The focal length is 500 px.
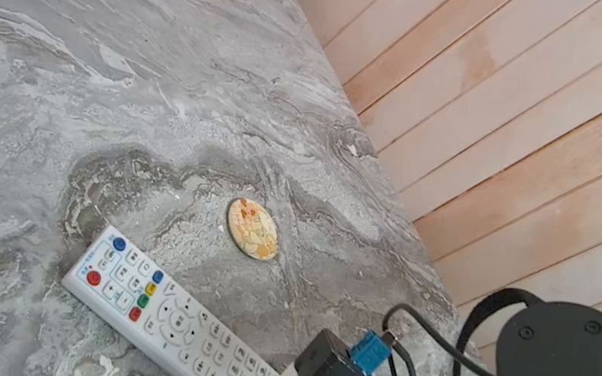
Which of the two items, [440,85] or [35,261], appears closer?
[35,261]

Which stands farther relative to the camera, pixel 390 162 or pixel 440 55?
pixel 390 162

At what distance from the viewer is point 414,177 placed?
80.8cm

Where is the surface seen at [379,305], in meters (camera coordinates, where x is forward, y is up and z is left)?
(0.557, -0.122, -0.083)

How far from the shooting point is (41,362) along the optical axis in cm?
26.9

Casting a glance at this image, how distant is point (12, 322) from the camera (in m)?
0.267

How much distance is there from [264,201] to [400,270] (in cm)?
23.0

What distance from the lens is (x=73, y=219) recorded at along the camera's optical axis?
325 mm

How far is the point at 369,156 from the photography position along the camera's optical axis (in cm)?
72.0

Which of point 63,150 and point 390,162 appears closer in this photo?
point 63,150

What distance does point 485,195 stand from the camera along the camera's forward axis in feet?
2.473

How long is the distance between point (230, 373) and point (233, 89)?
299 millimetres

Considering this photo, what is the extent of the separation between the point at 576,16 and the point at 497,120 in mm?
153

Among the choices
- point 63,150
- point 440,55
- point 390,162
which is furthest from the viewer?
point 390,162

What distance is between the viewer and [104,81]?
404 millimetres

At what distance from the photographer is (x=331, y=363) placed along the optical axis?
0.770 feet

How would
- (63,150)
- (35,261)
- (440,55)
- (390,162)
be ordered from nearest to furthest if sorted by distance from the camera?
1. (35,261)
2. (63,150)
3. (440,55)
4. (390,162)

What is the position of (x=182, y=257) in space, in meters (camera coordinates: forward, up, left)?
(0.378, -0.050, 0.092)

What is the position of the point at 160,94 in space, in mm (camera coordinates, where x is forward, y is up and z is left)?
(448, 77, 128)

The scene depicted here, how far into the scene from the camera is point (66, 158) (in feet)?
1.121

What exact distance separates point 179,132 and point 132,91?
0.051 m

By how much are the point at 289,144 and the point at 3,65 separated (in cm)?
30.5

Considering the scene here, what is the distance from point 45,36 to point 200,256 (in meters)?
0.198
